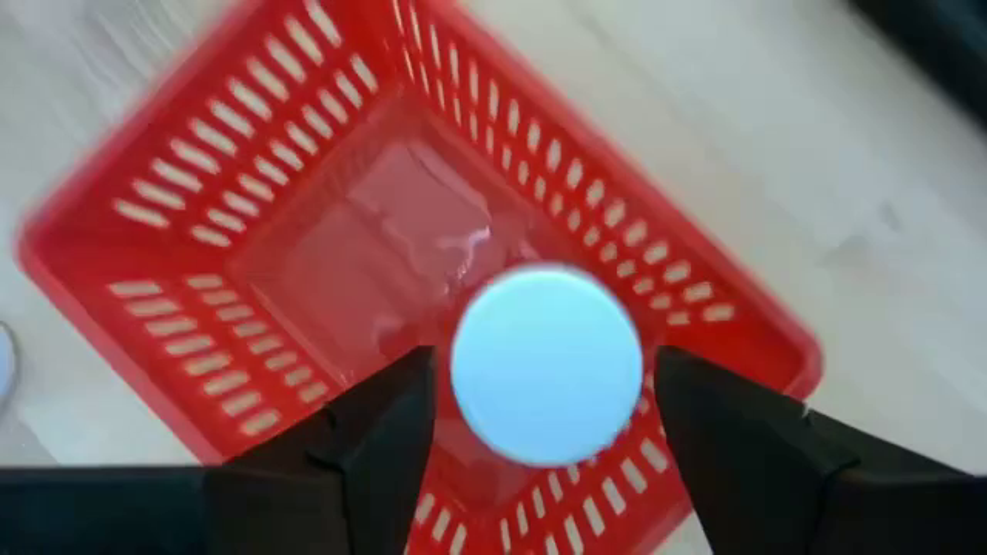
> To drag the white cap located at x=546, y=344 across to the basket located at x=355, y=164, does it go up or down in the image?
Up.
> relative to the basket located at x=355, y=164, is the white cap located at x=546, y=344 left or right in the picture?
Right.
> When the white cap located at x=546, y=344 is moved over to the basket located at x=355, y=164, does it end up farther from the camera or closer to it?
Farther.
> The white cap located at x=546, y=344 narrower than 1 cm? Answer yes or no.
No.
